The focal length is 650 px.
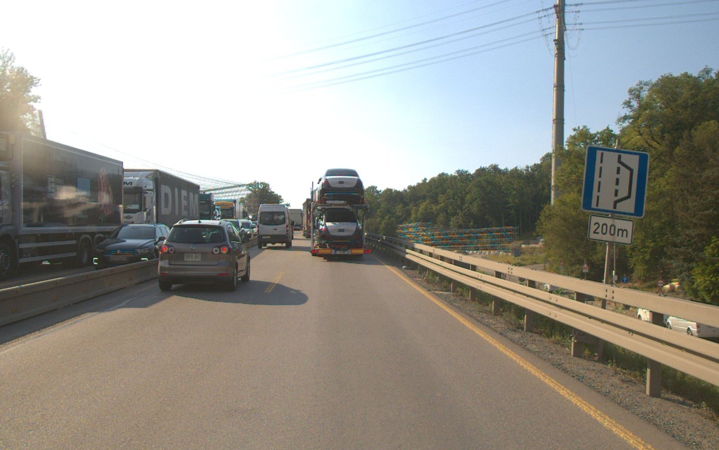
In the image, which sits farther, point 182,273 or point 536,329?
point 182,273

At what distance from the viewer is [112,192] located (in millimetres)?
24868

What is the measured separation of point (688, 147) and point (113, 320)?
76.2m

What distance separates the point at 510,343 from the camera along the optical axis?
880cm

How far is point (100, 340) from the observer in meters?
8.56

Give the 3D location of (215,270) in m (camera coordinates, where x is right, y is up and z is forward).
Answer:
(-3.03, -0.91, 13.68)

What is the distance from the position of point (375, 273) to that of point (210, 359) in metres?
13.6

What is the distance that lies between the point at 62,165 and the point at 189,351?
14714mm

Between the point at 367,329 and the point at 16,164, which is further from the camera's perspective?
the point at 16,164

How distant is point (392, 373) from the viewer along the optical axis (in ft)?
22.6

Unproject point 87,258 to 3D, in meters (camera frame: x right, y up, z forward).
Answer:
(-9.47, -1.13, 22.62)

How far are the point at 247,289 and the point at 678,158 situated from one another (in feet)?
229

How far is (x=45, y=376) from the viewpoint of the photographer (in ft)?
21.6

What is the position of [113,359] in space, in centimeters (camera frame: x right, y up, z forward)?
(-280, -145, 737)

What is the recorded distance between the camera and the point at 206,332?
30.7 ft

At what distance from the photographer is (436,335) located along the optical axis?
9.28 meters

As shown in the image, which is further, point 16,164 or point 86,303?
point 16,164

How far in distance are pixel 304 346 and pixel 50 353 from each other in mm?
3005

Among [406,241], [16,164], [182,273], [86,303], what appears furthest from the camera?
[406,241]

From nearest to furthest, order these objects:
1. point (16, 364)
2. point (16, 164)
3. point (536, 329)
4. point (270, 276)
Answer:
point (16, 364), point (536, 329), point (16, 164), point (270, 276)

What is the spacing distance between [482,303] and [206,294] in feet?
19.8

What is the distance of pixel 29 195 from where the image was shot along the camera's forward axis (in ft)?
59.0

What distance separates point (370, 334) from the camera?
932 cm
